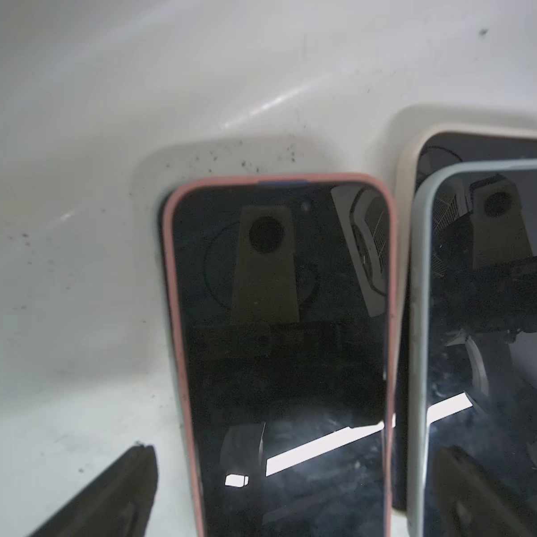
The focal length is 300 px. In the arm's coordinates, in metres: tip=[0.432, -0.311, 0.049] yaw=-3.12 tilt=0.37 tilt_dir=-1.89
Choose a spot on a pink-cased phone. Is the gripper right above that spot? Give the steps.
Pink-cased phone: at (278, 348)
Spot straight below the gripper: (277, 420)
Error right in the picture ≈ 0.001 m
Error up in the picture ≈ 0.026 m
Picture right, in the arm's axes = (cos(yaw), sin(yaw)) = (cos(-3.12), sin(-3.12)) = (-1.000, -0.022)
Picture up, in the arm's axes = (-sin(yaw), cos(yaw)) = (0.022, -1.000)
Move = error right × picture right + error up × picture up = 0.001 × (-1.000, -0.022) + 0.026 × (0.022, -1.000) = (0.000, -0.026) m
New position = tip + move = (0.432, -0.311) + (0.000, -0.026) = (0.432, -0.337) m
Distance to move = √(0.000² + (-0.026)²) = 0.026 m
Lined up (within 0.02 m)? 0.026 ≥ 0.02, so no
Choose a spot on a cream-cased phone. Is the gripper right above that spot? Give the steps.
Cream-cased phone: at (497, 139)
Spot straight below the gripper: (277, 420)
Error right in the picture ≈ 0.079 m
Error up in the picture ≈ 0.096 m
Picture right, in the arm's axes = (cos(yaw), sin(yaw)) = (cos(-3.12), sin(-3.12)) = (-1.000, -0.022)
Picture up, in the arm's axes = (-sin(yaw), cos(yaw)) = (0.022, -1.000)
Move = error right × picture right + error up × picture up = 0.079 × (-1.000, -0.022) + 0.096 × (0.022, -1.000) = (-0.077, -0.098) m
New position = tip + move = (0.432, -0.311) + (-0.077, -0.098) = (0.355, -0.409) m
Distance to move = √((-0.077)² + (-0.098)²) = 0.125 m
Lined up (within 0.02 m)? 0.125 ≥ 0.02, so no
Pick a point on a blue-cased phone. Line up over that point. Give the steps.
Blue-cased phone: at (515, 326)
Spot straight below the gripper: (277, 420)
Error right in the picture ≈ 0.089 m
Error up in the picture ≈ 0.033 m
Picture right, in the arm's axes = (cos(yaw), sin(yaw)) = (cos(-3.12), sin(-3.12)) = (-1.000, -0.022)
Picture up, in the arm's axes = (-sin(yaw), cos(yaw)) = (0.022, -1.000)
Move = error right × picture right + error up × picture up = 0.089 × (-1.000, -0.022) + 0.033 × (0.022, -1.000) = (-0.088, -0.035) m
New position = tip + move = (0.432, -0.311) + (-0.088, -0.035) = (0.344, -0.346) m
Distance to move = √((-0.088)² + (-0.035)²) = 0.095 m
Lined up to begin with (within 0.02 m)? 0.095 ≥ 0.02, so no
